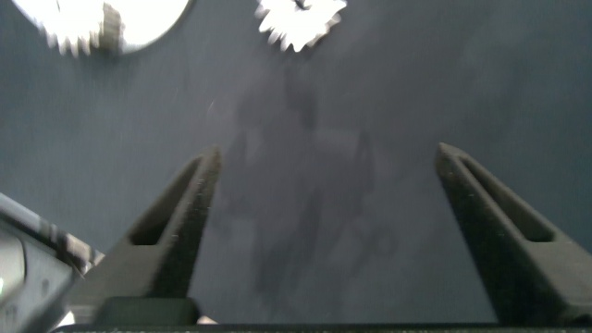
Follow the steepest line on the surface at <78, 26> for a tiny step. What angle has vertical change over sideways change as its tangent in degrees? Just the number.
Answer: 14
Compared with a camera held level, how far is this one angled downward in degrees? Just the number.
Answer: 76
